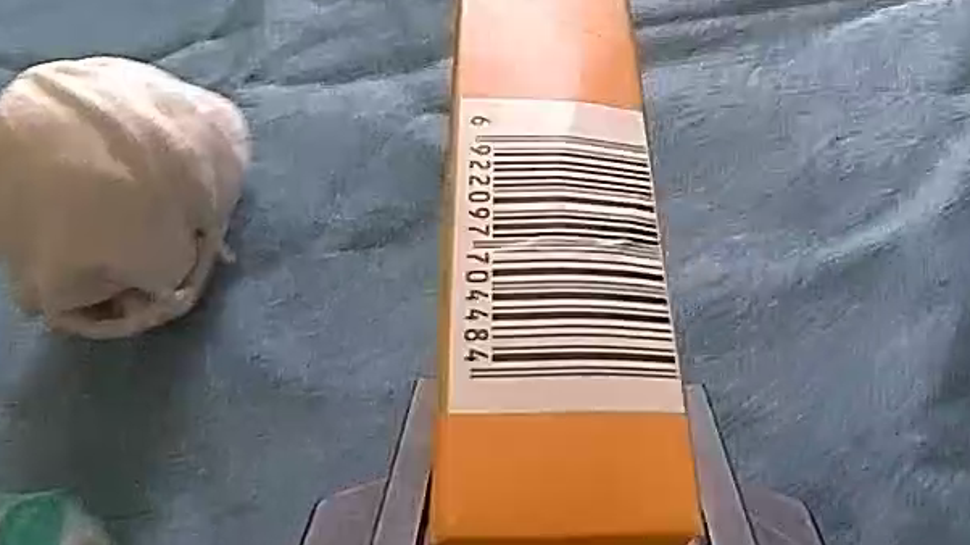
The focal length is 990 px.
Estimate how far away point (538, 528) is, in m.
0.082
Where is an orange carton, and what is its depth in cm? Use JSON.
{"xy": [561, 453], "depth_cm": 8.7}
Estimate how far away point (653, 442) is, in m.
0.088
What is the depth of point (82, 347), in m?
0.211
